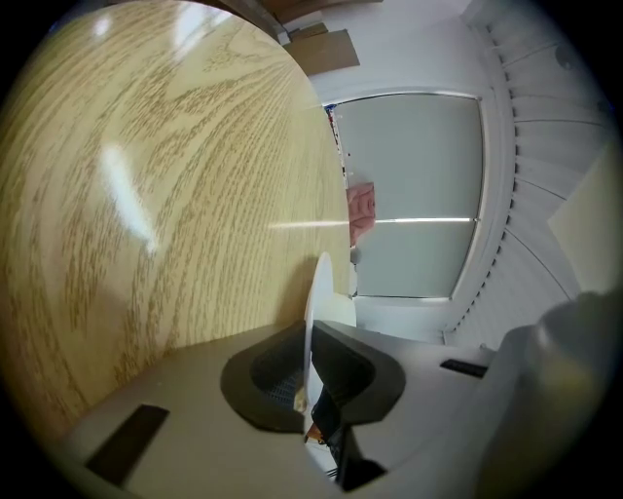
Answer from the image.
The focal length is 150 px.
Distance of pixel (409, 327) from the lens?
approx. 254.3 centimetres
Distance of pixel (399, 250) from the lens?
approx. 204.4 centimetres
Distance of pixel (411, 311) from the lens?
approx. 234.6 centimetres
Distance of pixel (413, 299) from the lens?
approx. 238.6 centimetres
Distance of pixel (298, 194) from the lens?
approx. 12.1 centimetres
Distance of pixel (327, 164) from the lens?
approx. 21.6 centimetres
